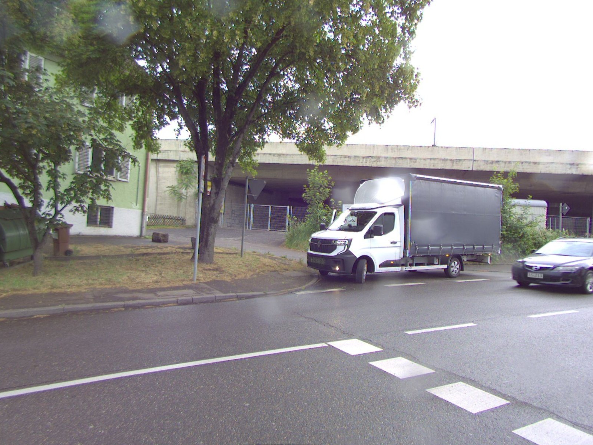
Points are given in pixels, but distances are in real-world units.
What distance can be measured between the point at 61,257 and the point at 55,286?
8.90ft

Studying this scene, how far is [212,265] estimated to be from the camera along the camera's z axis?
1085 cm

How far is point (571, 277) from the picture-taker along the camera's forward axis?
10.3 meters

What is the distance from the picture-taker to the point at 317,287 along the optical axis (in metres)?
9.24

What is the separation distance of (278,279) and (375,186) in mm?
4537

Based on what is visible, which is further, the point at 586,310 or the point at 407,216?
the point at 407,216

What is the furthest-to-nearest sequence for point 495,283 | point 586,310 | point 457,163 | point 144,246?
point 457,163 > point 144,246 > point 495,283 > point 586,310

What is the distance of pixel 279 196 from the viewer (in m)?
46.6

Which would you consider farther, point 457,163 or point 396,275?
point 457,163

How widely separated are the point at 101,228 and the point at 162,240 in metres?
3.28

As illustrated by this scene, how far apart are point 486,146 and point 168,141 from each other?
2617cm

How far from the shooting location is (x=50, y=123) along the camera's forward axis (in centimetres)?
640

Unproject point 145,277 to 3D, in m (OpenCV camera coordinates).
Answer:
(-3.83, 1.34, 9.04)

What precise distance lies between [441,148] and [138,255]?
25682mm

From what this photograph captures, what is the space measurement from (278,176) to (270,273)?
76.7ft

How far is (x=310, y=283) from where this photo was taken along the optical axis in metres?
9.84

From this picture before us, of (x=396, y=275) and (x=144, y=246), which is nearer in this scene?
(x=396, y=275)

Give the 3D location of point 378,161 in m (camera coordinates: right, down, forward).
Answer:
(6.63, -4.78, 30.11)

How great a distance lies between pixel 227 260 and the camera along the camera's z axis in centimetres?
1155

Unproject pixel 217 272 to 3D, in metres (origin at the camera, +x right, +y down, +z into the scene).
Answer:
(-2.22, 1.35, 10.06)

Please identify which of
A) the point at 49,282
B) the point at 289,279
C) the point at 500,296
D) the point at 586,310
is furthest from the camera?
the point at 289,279

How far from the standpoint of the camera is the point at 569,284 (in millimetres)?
10921

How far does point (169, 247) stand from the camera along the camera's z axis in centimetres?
1331
